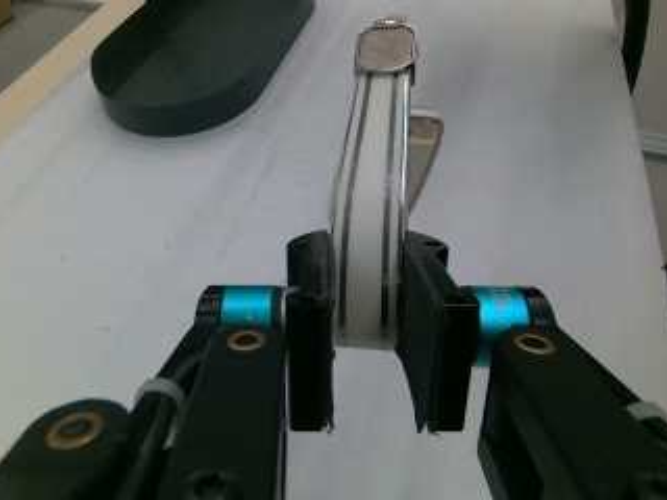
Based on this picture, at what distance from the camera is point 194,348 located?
7.3 centimetres

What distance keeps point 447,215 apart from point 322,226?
83 mm

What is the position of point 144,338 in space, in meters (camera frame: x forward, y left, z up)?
(0.258, 0.109, -0.051)

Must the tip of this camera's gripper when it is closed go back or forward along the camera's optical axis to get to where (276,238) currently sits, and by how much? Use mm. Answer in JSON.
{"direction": "forward", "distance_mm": 184}

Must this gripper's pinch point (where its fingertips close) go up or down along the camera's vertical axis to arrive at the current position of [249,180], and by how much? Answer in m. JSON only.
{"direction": "up", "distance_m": 0.059}

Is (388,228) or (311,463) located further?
(311,463)

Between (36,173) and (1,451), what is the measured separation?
0.700 feet

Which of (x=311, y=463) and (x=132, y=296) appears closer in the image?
(x=311, y=463)

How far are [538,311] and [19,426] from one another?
10.41 inches

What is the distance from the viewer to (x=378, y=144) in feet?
0.311

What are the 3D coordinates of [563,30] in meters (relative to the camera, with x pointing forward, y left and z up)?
(0.434, -0.219, 0.209)

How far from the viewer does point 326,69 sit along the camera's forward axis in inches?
16.26

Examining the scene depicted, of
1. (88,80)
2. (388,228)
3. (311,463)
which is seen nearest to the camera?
(388,228)

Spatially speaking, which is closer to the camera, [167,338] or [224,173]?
[167,338]

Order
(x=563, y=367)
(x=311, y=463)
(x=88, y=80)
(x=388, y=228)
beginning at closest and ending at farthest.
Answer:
(x=563, y=367), (x=388, y=228), (x=311, y=463), (x=88, y=80)

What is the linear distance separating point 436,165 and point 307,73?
16.0cm

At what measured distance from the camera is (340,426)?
8.84 inches

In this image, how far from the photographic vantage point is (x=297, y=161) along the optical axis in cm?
34.0

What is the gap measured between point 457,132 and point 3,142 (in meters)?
0.375

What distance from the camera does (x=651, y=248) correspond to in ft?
0.919

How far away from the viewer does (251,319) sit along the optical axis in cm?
7.8

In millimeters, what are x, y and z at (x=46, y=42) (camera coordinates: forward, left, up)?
(1761, 1148, 831)

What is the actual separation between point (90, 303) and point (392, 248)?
247mm

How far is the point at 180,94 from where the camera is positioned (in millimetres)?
397

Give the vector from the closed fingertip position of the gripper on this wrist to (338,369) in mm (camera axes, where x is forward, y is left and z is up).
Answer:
(128, 3, -56)

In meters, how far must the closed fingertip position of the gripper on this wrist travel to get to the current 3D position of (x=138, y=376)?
0.183

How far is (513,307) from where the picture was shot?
0.074 meters
